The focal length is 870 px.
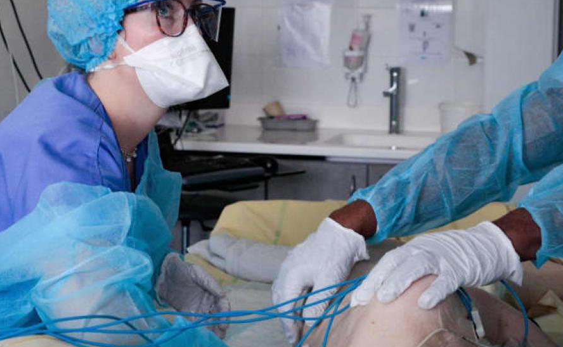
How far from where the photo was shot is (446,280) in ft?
4.37

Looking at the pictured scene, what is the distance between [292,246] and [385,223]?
64cm

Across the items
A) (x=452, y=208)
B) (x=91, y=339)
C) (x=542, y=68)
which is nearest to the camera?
(x=91, y=339)

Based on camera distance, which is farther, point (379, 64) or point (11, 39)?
point (379, 64)

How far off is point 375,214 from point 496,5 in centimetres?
234

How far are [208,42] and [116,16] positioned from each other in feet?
0.80

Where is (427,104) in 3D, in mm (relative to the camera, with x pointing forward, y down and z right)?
(4249, -334, 709)

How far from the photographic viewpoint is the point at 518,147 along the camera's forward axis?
1942mm

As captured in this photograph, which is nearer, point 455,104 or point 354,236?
point 354,236

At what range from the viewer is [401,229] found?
1868mm

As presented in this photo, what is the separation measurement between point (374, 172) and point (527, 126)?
1.77 m

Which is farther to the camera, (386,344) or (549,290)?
(549,290)

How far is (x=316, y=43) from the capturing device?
4304 mm

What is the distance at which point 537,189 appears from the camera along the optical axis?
163 centimetres

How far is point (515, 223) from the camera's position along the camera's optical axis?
5.01ft

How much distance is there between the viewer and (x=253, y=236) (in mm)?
2479

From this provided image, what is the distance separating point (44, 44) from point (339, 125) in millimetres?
1555

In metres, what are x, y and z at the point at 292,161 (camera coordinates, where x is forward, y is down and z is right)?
(3.78, -0.05, 0.05)

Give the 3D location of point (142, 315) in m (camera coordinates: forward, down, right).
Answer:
(1.24, 0.21, -0.20)

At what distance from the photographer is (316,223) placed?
8.28 feet

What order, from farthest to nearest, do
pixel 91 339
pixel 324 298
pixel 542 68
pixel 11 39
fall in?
1. pixel 542 68
2. pixel 11 39
3. pixel 324 298
4. pixel 91 339

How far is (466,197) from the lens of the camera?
75.0 inches

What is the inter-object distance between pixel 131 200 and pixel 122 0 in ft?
1.44
